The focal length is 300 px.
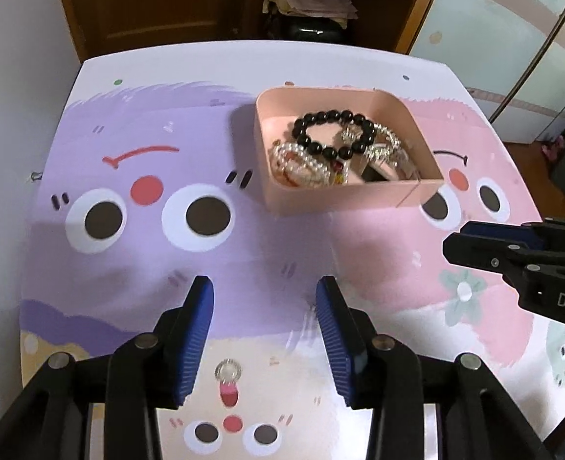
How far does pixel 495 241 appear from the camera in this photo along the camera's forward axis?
0.131 metres

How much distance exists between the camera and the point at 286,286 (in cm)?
24.7

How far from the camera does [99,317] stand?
0.207 metres

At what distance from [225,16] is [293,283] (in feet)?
4.542

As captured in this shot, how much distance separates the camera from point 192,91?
325 millimetres

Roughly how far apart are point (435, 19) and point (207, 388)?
41.13 inches

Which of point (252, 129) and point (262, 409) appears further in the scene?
point (252, 129)

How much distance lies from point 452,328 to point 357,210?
155 millimetres

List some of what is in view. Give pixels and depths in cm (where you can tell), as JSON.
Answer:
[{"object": "pastel wardrobe", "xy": [531, 23]}, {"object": "pink tray", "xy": [336, 198], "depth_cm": 25.9}, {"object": "black bead bracelet", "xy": [330, 127]}]

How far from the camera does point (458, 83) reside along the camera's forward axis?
45.3 cm

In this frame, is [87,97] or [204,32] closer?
[87,97]

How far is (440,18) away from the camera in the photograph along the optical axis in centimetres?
67.0

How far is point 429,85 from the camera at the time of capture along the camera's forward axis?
422 millimetres

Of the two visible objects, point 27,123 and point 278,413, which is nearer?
point 278,413

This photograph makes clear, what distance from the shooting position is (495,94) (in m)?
1.040

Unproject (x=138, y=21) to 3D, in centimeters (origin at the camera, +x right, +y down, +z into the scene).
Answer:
(-64.6, -94.8, 102.1)

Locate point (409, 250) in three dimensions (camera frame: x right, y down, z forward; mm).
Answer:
(126, 22, 280)

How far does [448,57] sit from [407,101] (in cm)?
73.8
